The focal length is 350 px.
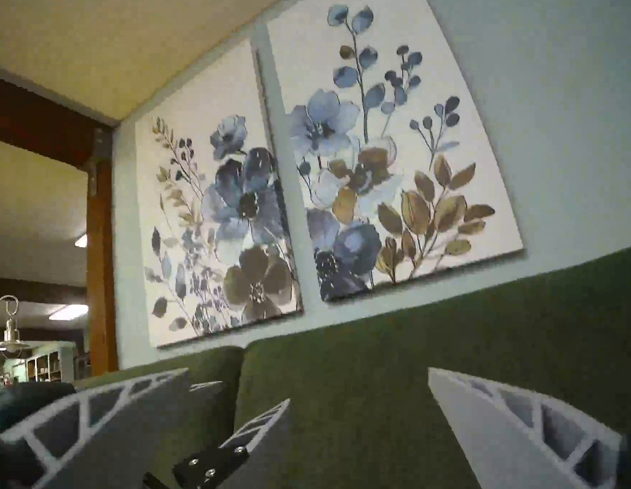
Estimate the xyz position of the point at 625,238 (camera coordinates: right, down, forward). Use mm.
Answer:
(790, -27, 793)

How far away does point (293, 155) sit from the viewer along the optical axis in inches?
52.15

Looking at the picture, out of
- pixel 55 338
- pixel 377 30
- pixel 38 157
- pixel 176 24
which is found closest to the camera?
pixel 377 30

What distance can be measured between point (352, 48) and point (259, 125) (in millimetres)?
451

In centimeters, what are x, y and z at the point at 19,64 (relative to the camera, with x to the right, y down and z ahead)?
(-147.2, -93.1, 149.6)

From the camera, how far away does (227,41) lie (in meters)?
1.709

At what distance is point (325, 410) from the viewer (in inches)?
25.29

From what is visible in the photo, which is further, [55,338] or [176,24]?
[55,338]

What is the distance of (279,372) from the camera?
0.759m

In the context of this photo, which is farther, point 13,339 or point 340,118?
point 13,339

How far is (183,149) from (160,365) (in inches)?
40.50

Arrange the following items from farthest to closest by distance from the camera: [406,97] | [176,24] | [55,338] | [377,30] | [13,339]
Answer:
[55,338]
[13,339]
[176,24]
[377,30]
[406,97]

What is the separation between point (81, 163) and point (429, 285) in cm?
208.8

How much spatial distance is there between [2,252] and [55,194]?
4.844ft

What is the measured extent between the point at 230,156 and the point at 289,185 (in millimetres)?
325

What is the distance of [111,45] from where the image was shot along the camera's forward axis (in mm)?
1596

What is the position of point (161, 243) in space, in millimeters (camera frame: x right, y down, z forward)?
(-710, -16, 1587)

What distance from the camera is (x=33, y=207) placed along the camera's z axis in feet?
8.687

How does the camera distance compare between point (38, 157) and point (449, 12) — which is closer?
point (449, 12)

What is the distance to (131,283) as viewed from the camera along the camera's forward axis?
1711mm

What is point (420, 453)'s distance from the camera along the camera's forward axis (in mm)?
517

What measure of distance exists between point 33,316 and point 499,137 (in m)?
6.943

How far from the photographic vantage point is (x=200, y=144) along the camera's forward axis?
5.134 feet
